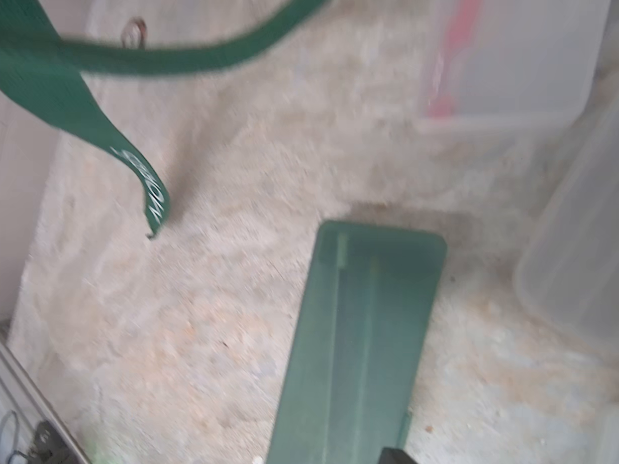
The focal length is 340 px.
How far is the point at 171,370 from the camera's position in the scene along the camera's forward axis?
27.8 cm

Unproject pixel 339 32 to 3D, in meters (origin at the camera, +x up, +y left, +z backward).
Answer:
(0.130, -0.017, -0.264)

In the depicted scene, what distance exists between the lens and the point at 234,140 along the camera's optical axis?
288 mm

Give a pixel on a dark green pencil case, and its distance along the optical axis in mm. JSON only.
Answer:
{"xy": [349, 379], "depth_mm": 204}

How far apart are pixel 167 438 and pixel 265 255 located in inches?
7.09

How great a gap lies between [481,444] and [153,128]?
0.352m

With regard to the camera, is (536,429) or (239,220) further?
(239,220)

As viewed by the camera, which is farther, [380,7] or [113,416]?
[113,416]

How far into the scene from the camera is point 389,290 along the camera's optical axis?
20.3 centimetres

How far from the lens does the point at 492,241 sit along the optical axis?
206 mm

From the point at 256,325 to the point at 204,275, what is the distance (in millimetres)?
65

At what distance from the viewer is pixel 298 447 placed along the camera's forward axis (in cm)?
20.9

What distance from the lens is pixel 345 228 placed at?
216mm

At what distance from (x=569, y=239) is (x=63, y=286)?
465 mm

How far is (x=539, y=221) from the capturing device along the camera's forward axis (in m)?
0.199

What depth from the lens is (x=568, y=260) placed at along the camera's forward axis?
192 mm

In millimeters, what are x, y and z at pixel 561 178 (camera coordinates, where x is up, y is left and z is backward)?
(22, -117, -200)
